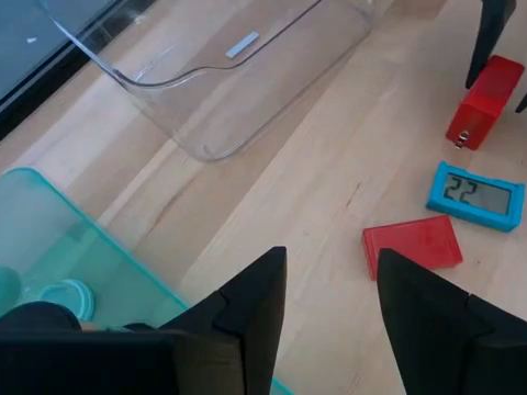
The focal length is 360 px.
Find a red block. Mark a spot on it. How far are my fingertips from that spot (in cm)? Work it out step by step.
Where the fingertips would meet: at (330, 263), depth: about 11.0 cm
Red block: at (485, 100), depth: about 25.7 cm
Ahead = object depth - fingertip depth = 25.7 - 11.0 = 14.7 cm
Right of the fingertips: about 12.7 cm
Down from the fingertips: about -9.2 cm
Distance = sqrt(ahead^2 + right^2 + down^2) = sqrt(14.7^2 + 12.7^2 + (-9.2)^2) = 21.5 cm
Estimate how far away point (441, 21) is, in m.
0.354
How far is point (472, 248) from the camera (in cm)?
25.7
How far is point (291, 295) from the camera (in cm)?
25.4
